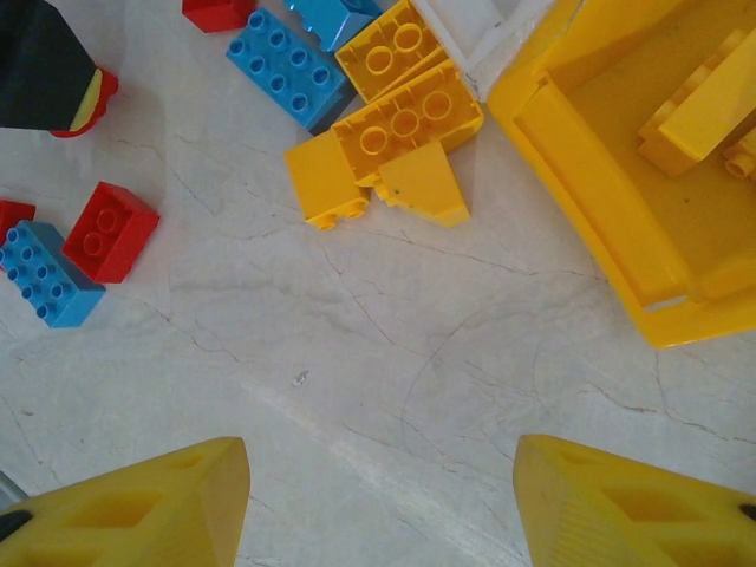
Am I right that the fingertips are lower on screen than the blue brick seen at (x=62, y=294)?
yes
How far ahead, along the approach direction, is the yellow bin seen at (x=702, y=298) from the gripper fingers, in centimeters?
about 7.1 cm
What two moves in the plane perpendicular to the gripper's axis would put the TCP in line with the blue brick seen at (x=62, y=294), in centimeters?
left 17.8 cm, down 4.7 cm
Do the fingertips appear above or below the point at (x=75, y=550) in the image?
above
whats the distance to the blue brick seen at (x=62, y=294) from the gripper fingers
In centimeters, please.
about 24.6 cm
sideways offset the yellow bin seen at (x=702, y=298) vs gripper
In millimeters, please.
right 110 mm
